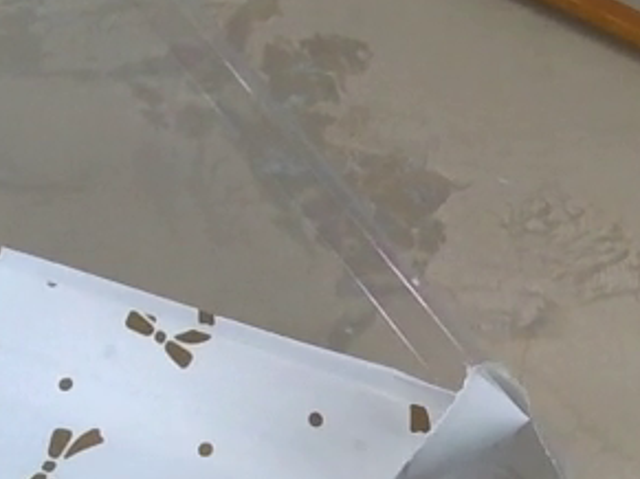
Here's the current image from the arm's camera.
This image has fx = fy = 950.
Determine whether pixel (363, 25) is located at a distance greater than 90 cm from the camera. no
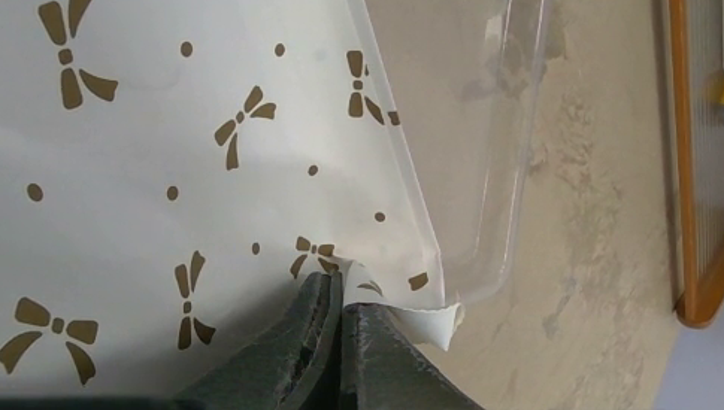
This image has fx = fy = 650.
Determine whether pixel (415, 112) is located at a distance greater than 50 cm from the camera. no
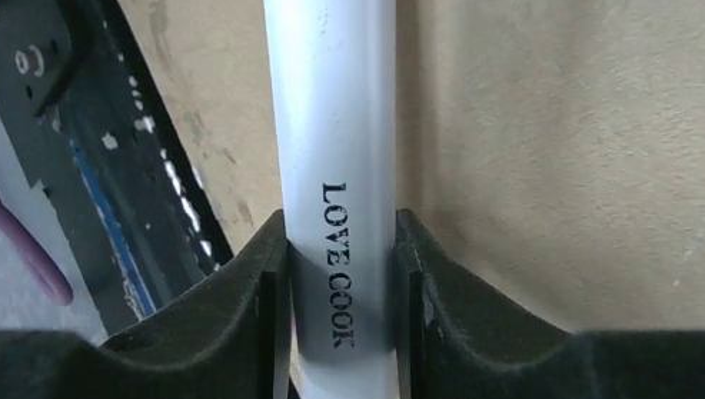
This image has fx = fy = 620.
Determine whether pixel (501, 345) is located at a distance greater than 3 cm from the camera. yes
